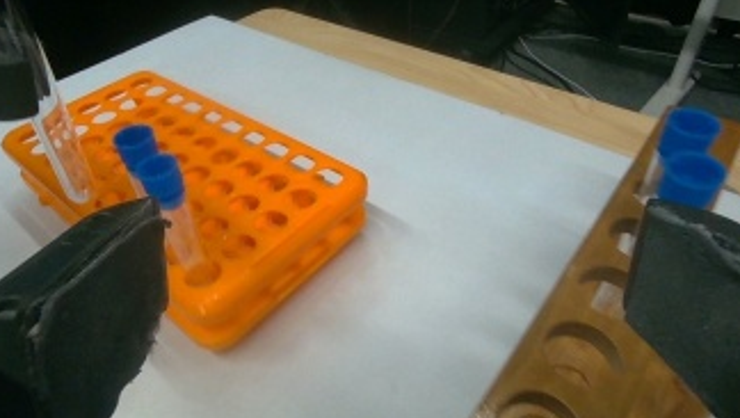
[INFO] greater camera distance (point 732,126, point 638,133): Point 638,133
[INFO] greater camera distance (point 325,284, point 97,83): Point 97,83
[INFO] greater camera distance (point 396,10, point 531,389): Point 396,10
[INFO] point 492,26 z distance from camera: 171 centimeters
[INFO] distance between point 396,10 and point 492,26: 37 centimeters
